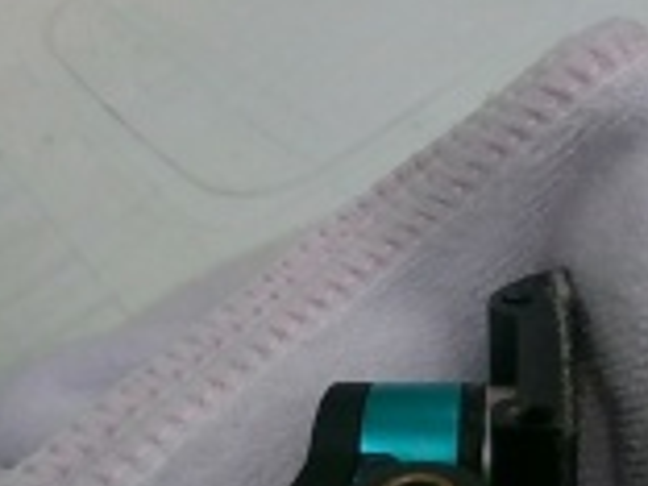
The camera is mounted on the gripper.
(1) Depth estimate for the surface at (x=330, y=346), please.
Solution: 4.4 in.
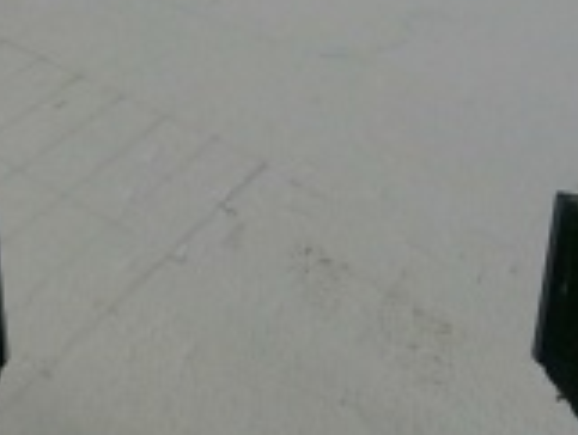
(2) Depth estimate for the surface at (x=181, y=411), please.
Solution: 6.9 in.
